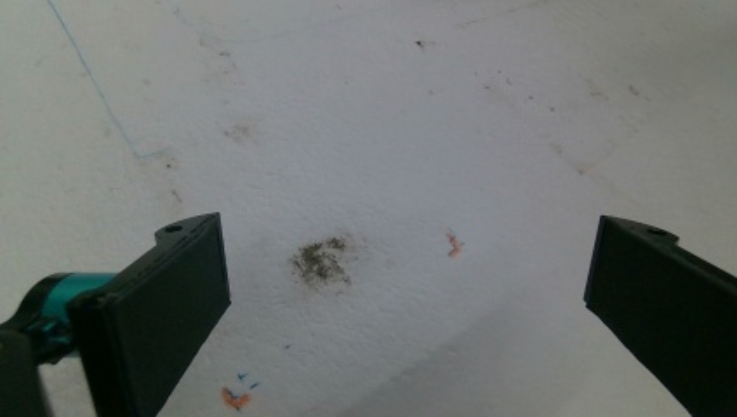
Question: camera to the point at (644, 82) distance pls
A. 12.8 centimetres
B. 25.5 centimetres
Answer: B

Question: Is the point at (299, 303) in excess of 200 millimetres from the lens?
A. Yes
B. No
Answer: B

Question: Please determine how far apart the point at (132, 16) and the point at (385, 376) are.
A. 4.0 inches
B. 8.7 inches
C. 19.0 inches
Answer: B

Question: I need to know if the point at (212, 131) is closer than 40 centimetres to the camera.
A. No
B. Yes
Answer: B

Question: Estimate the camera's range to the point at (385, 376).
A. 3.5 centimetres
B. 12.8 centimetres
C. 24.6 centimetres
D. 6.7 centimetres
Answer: B

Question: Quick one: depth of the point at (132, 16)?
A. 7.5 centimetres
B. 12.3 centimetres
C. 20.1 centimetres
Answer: C

